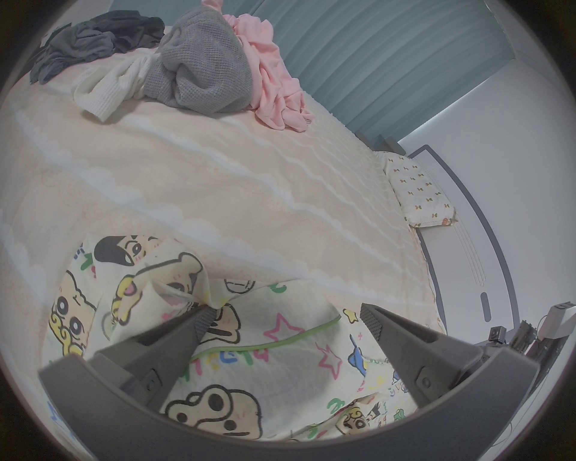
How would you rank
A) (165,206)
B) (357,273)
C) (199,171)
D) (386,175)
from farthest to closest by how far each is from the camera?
(386,175), (357,273), (199,171), (165,206)

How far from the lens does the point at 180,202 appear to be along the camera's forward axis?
0.314 feet

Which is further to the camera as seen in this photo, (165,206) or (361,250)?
(361,250)

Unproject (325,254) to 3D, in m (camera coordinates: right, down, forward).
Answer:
(0.042, 0.026, 0.167)

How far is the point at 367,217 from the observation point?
305 mm

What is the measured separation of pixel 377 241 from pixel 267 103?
1.023 feet

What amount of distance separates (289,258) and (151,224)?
10.8cm

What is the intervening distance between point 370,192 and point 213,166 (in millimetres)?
437

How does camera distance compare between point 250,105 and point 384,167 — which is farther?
point 384,167

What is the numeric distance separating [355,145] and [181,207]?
0.877 m

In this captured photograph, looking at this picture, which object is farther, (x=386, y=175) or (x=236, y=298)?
(x=386, y=175)

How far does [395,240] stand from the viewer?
38.0 centimetres

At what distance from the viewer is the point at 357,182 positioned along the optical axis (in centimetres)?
37.3

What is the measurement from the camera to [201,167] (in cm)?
11.8

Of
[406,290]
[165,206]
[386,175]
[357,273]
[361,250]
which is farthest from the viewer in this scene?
[386,175]

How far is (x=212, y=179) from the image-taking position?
120 millimetres

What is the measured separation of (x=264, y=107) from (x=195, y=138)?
0.418ft

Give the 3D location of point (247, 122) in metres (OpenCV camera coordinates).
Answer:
(-0.056, -0.151, 0.188)

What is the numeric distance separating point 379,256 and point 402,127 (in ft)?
5.563

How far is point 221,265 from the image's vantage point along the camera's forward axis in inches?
3.84

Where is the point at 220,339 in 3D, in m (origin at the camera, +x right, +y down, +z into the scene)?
(-0.038, 0.063, 0.074)

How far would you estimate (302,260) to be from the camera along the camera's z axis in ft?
0.469

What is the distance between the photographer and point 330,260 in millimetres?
168
